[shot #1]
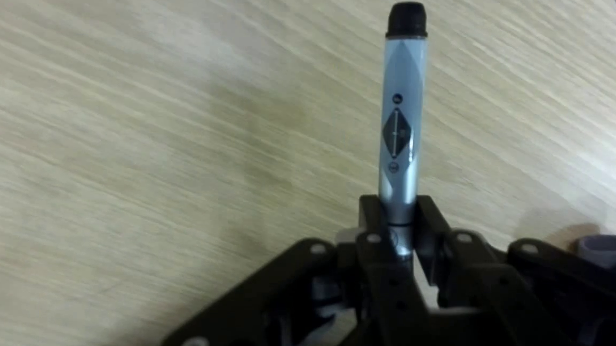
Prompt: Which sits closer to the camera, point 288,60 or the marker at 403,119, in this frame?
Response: The marker at 403,119

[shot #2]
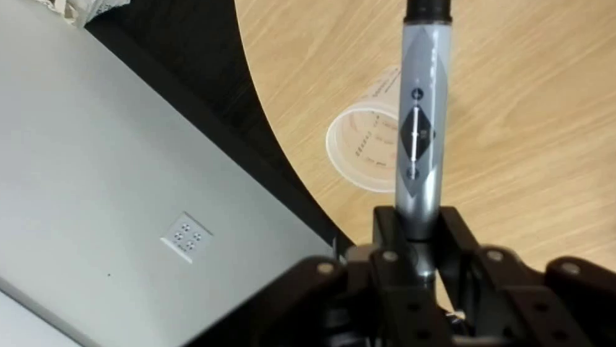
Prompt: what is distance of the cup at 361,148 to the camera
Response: 44.4cm

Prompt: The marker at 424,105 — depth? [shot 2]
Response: 14.9cm

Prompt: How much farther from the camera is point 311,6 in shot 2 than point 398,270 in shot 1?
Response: 36.3cm

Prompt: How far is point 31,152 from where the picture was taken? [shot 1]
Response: 20.1cm

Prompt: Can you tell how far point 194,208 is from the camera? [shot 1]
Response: 21.5cm

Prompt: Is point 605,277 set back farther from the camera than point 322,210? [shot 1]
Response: No

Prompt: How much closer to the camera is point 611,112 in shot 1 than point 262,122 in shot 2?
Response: 133.2cm

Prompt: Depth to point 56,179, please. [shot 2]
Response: 123.5cm

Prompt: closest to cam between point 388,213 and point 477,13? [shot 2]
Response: Point 388,213

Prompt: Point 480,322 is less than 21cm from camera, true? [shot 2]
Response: Yes

